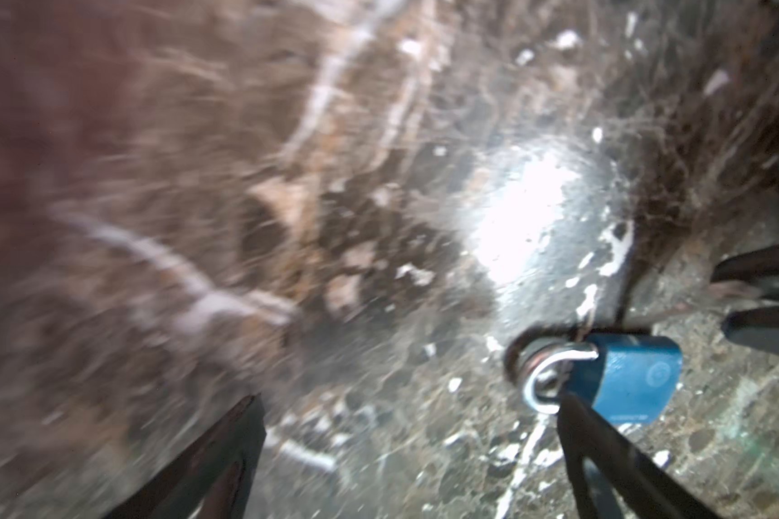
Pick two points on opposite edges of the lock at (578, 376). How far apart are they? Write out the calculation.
Real size: about 6.2 cm
Endpoints: (517, 374), (677, 381)
Size in the image = sqrt((677 - 517)^2 + (381 - 374)^2) = 160 px
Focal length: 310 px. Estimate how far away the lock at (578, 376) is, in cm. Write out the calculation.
Distance from the camera = focal length * real size / size in the image = 310 * 6.2 / 160 = 12.0 cm
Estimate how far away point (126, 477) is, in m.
0.120
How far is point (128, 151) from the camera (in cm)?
8.3
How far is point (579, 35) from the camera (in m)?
0.088
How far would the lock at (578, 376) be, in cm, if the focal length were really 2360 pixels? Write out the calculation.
Distance from the camera = focal length * real size / size in the image = 2360 * 6.2 / 160 = 91.5 cm
